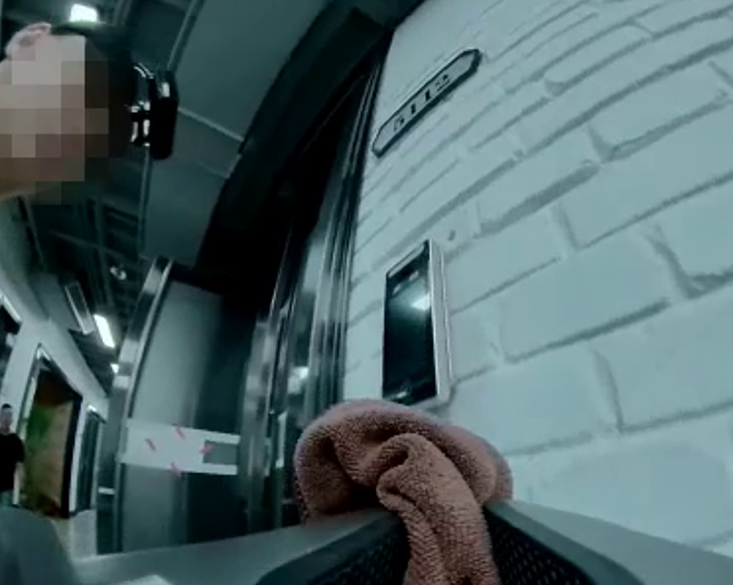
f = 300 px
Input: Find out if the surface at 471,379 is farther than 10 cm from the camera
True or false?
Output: true
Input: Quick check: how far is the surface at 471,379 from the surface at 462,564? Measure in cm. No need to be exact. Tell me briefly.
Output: Somewhere around 16 cm.
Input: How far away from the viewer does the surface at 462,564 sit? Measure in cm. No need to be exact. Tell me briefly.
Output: 6 cm from the camera.
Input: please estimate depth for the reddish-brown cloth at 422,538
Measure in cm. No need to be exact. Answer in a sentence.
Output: The camera is 7 cm from the reddish-brown cloth at 422,538.
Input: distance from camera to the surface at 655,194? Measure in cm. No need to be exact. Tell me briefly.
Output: Somewhere near 14 cm.
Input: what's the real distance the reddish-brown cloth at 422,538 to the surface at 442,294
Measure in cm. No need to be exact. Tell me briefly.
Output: Around 21 cm, point to point.
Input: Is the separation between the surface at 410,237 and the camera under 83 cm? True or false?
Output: true
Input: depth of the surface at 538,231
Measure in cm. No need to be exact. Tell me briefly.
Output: Close to 22 cm.
